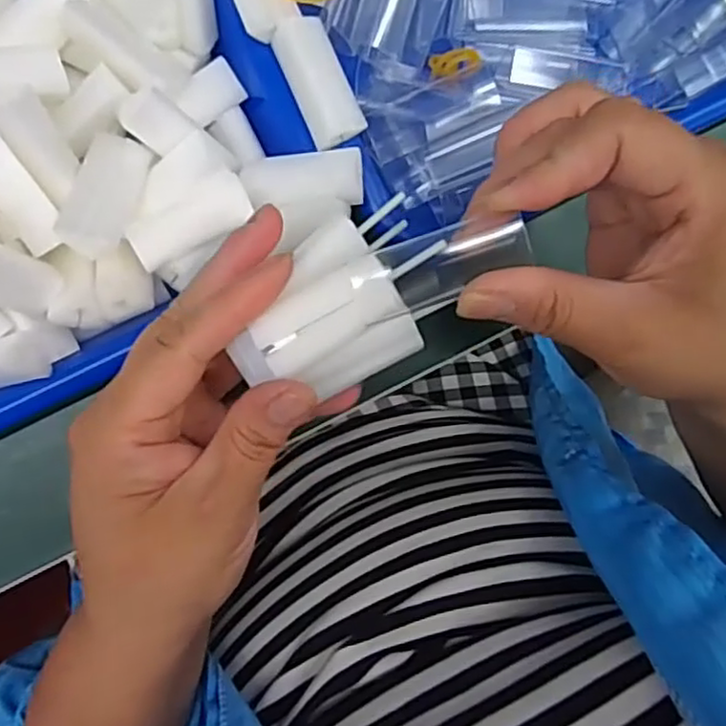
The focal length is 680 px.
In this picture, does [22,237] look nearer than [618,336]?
No

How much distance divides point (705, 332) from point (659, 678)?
108mm

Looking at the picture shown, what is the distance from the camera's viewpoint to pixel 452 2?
284 mm

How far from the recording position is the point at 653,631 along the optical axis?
0.22 metres

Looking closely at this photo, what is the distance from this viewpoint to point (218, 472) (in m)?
0.20

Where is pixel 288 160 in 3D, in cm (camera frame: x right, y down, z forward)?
(-2.8, -7.7, 25.7)

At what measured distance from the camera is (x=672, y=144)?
0.18m

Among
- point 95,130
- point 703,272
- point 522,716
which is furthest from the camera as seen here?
point 95,130

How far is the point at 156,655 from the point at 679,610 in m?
0.17

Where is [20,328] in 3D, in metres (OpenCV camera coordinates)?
(-0.122, -0.012, 0.243)

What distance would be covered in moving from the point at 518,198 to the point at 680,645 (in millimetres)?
147

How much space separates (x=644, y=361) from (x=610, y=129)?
0.222ft

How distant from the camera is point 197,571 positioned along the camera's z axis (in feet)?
0.67

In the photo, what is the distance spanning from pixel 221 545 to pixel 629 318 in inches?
5.49

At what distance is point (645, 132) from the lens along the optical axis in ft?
0.60

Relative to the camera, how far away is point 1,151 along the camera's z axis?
0.23 meters

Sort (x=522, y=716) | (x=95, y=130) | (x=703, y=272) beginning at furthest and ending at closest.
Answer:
(x=95, y=130)
(x=522, y=716)
(x=703, y=272)

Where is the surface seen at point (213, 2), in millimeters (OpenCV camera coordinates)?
(-57, -138, 260)

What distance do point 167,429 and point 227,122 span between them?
0.14m

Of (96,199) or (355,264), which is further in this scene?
(96,199)

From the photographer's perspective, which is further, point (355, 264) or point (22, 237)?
point (22, 237)

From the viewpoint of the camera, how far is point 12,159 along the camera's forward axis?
9.05 inches

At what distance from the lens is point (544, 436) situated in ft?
1.14
